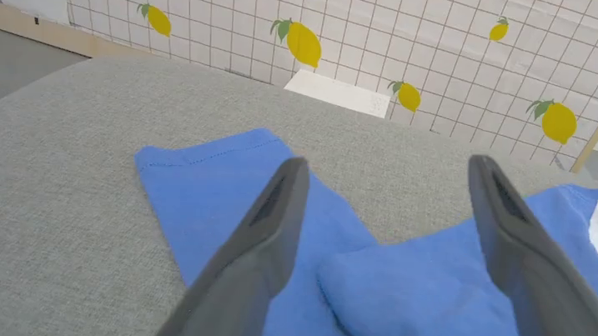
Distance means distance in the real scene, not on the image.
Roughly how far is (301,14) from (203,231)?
0.71 metres

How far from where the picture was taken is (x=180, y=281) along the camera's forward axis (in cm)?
23.9

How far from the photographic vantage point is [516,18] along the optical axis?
729 millimetres

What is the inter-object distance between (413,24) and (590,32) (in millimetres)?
349

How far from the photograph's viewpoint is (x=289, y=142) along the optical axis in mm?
347

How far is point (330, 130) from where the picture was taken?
1.230ft

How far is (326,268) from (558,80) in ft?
2.57

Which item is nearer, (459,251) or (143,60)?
(459,251)

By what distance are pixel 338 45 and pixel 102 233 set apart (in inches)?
28.34

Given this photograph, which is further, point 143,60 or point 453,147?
point 143,60

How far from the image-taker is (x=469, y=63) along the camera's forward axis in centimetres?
81.1

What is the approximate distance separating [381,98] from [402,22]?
0.18 metres

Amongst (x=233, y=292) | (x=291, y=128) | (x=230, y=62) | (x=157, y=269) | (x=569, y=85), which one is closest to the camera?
(x=233, y=292)

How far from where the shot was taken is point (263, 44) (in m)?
0.94

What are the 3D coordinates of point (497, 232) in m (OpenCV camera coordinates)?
(0.042, 0.014, 0.083)

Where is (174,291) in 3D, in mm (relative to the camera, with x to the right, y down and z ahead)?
(-64, 65, 234)

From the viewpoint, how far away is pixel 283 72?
965mm

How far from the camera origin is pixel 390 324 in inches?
8.17

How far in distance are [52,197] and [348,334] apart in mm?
201

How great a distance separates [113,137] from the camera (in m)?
0.33

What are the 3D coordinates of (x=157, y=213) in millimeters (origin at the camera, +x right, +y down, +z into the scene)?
(-86, 27, 274)

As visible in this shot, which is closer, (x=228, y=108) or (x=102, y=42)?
(x=228, y=108)

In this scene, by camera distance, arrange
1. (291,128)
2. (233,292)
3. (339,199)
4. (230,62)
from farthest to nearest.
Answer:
(230,62)
(291,128)
(339,199)
(233,292)
